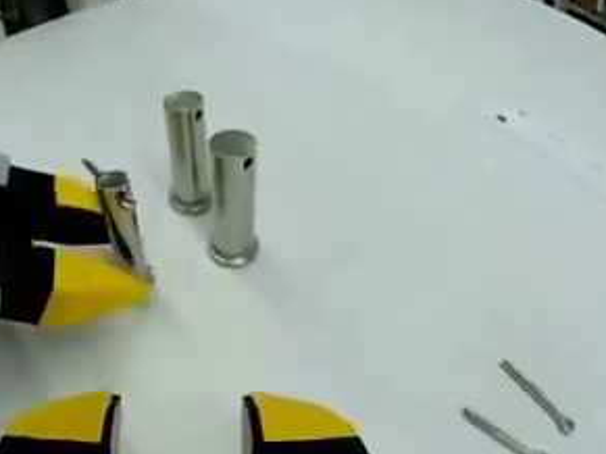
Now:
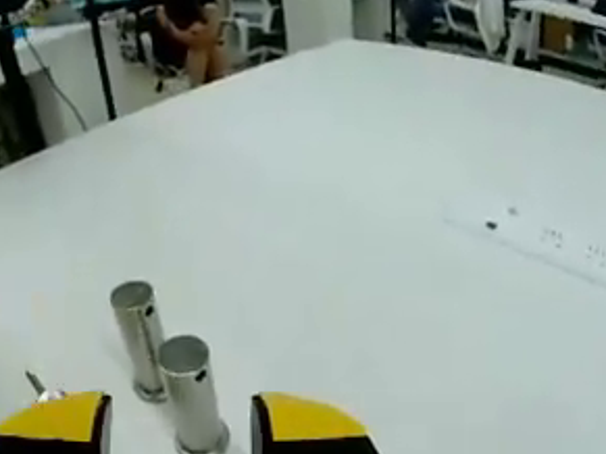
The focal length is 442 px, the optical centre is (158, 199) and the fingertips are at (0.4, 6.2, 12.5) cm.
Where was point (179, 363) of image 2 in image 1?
[228, 148]
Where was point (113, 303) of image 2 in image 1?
[165, 106]
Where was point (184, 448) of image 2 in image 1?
[217, 253]
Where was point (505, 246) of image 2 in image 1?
[517, 142]
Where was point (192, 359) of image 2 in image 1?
[240, 147]
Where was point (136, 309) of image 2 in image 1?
[186, 111]
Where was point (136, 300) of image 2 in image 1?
[187, 103]
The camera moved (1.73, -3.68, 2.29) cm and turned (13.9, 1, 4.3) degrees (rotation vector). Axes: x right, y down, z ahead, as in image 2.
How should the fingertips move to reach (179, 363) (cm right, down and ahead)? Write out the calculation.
Same point in image 1: (228, 148)
Lens distortion: too large to triangulate
Estimated depth ≈ 14.7 cm
Right of the camera ≈ 0.7 cm
Down from the camera ≈ 5.7 cm
Offset = (right, down, depth) - fingertips = (0.7, 5.7, 14.7) - (0.4, 6.2, 12.5) = (0.3, -0.5, 2.2) cm
Between the fingers? no
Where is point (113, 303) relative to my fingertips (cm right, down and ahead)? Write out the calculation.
Same point in image 1: (165, 106)
Lens distortion: small
Without the rotation = (165, 106) rotated by (-13.9, -1, -4.3) degrees = (154, 215)
Shift in y = 215 - 303 = -88 px
Pixels from centre = 215 - 199 = 16 px
Depth = (focal length × move down - pixels from centre × move ahead) / shift = (442 × (-3.68) - 16 × 2.29) / (-88) = (-1626.56 - 36.64) / (-88) = -1663.2 / (-88) = 18.9 cm
Right of the camera = (x - centre x) × depth / focal length = (113 - 158) × 18.9 / 442 = -1.9 cm
Down from the camera = (y - centre y) × depth / focal length = (303 - 199) × 18.9 / 442 = 4.4 cm
Offset = (right, down, depth) - fingertips = (-1.9, 4.4, 18.9) - (0.4, 6.2, 12.5) = (-2.3, -1.8, 6.4) cm
Between the fingers? no
